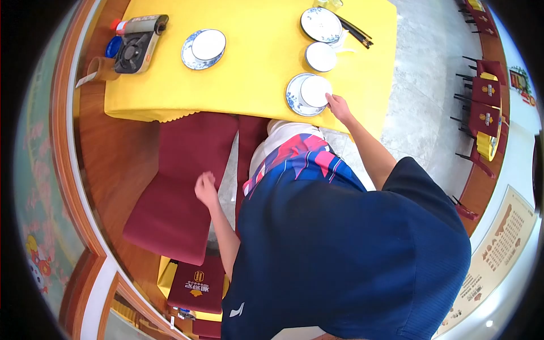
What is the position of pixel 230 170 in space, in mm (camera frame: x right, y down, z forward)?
(-445, -32, 1474)

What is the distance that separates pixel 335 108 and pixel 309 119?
0.125 m

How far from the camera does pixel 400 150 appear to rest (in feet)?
5.526

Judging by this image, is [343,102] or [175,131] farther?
[175,131]

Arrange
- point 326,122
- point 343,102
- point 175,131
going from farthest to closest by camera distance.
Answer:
point 175,131
point 326,122
point 343,102

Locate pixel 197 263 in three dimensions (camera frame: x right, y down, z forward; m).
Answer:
(-0.355, 0.379, 0.606)

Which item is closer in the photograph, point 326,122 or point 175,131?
point 326,122

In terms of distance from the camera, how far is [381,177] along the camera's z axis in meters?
0.389

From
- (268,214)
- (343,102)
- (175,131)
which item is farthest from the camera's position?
(175,131)

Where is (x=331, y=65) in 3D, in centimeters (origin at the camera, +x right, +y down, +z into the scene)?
(17.7, -38.2, 50.7)

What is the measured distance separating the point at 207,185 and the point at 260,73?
1.401 feet

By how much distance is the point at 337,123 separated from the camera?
0.661 metres

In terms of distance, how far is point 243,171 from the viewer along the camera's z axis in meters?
0.965

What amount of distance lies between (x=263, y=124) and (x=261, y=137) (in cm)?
6.9

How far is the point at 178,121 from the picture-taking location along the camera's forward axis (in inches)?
32.01

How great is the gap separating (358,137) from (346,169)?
16.1 cm

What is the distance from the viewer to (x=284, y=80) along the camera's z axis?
550 mm

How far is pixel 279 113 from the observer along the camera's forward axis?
599 mm

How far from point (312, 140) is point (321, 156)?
5.09 inches

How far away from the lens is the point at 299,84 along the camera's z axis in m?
0.550

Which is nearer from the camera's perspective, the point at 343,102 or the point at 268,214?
the point at 268,214

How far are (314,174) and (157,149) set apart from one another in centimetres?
99.1

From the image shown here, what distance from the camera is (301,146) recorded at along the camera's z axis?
1.615 ft
